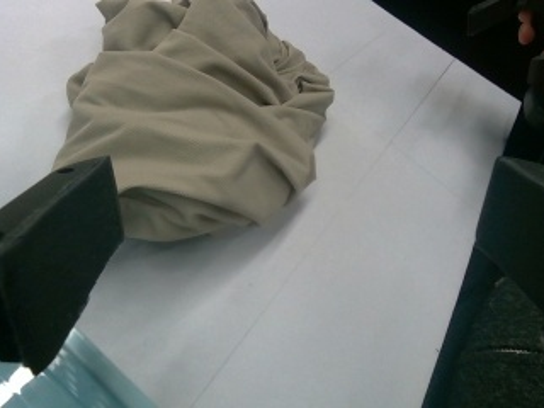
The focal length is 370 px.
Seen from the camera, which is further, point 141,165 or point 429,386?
point 429,386

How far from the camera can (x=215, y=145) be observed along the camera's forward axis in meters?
0.188

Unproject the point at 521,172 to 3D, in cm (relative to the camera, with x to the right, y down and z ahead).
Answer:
(5.3, -0.7, 7.7)

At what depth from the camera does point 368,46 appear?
438 mm

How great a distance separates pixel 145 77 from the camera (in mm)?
204

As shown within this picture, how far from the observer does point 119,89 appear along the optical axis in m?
0.201

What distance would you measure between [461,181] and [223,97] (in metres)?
0.259

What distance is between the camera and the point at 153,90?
20.3cm

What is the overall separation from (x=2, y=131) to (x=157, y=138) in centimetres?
11.5

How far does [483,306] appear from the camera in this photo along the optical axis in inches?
10.64

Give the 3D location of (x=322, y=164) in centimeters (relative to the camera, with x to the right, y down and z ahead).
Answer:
(4.1, -3.3, 30.3)

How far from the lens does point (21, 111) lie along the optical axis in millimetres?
238

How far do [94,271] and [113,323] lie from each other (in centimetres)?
12.5

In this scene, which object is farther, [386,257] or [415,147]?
[415,147]

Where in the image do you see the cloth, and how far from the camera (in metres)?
[198, 111], 0.209 metres

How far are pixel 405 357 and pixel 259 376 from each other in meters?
0.098

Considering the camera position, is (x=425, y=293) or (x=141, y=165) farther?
(x=425, y=293)

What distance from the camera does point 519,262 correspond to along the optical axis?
0.078 m
